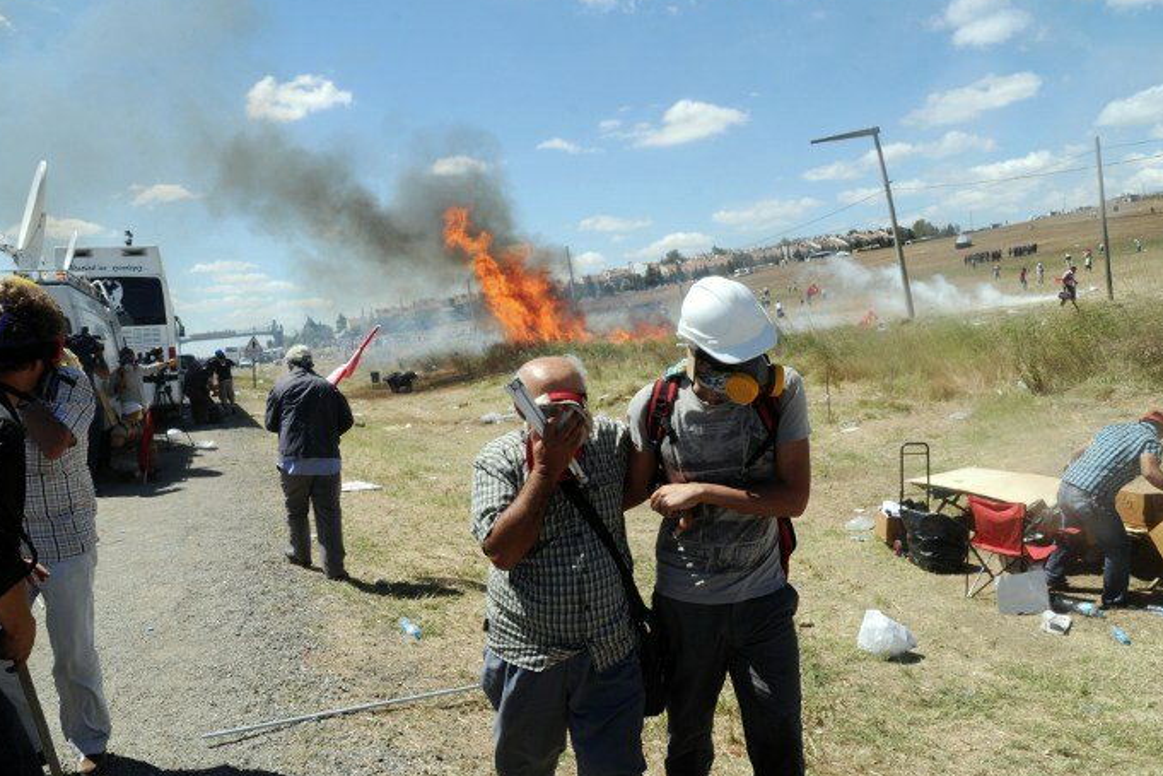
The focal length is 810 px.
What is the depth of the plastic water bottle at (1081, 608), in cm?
595.7
